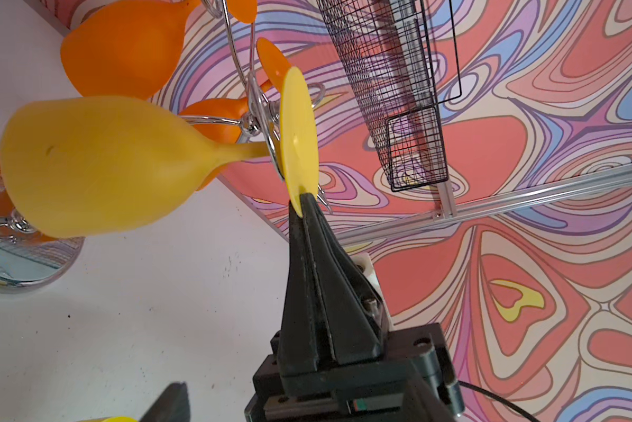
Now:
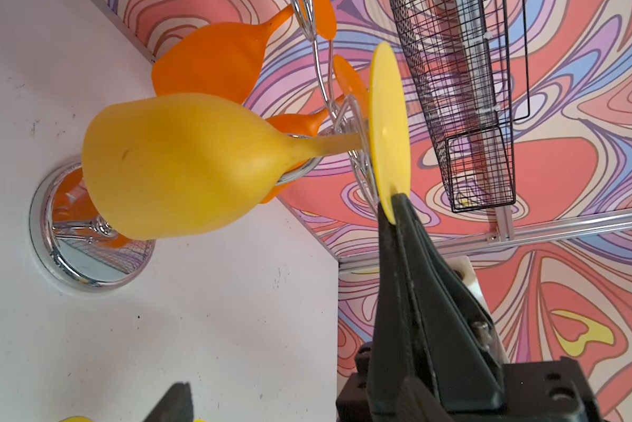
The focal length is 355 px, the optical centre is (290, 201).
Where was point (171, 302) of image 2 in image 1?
[108, 298]
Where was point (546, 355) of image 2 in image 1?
[486, 322]
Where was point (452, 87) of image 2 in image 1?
[384, 68]
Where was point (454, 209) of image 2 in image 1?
[394, 190]
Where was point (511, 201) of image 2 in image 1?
[445, 180]
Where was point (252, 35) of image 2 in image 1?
[171, 13]
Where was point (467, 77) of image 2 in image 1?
[402, 58]
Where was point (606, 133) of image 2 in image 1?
[533, 110]
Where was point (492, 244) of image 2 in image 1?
[438, 222]
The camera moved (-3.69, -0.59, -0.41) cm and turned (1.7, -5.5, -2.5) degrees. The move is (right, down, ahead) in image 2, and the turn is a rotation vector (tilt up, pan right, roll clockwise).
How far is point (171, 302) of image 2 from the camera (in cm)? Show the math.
Same point in image 1: (108, 298)
Lens distortion: small, but non-square pixels can throw off triangulation
Depth by eye ≈ 50.3 cm
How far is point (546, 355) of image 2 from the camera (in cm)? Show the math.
Same point in image 1: (486, 322)
Lens distortion: small, but non-square pixels can throw off triangulation
Depth by eye ≈ 75.2 cm
